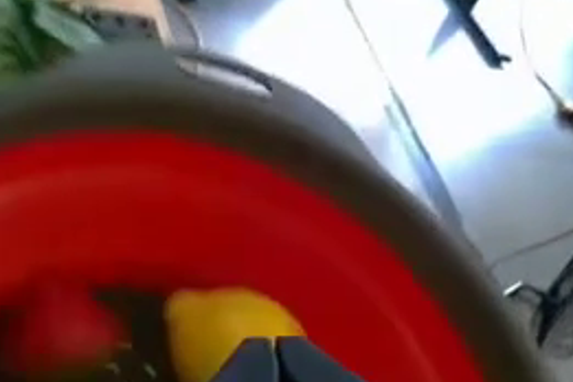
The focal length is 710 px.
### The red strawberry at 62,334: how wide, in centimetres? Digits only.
3.1

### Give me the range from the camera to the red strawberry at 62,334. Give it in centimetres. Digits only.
19.2

